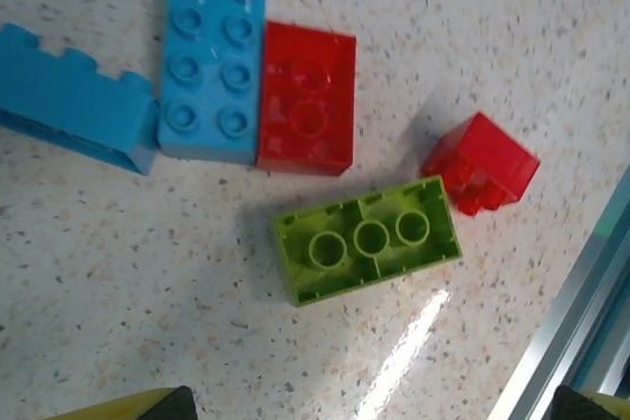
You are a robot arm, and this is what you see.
In a NumPy image array indexed as img[row, col] with row 0 at the top, is the row index of the lime green lego at (x=340, y=247) larger than that of the red lego at (x=306, y=115)? Answer: yes
As the wrist camera sees it, which direction, left or right, takes the gripper away from contact with the blue lego at (x=55, y=100)? Answer: right
After turning this image a quarter turn clockwise, is the lime green lego at (x=340, y=247) below or above the blue lego at (x=55, y=100)? Answer: below
Measuring in pixels up from the bottom edge of the photo, is the lime green lego at (x=340, y=247) at a lesser height than the blue lego at (x=55, y=100)? Answer: yes
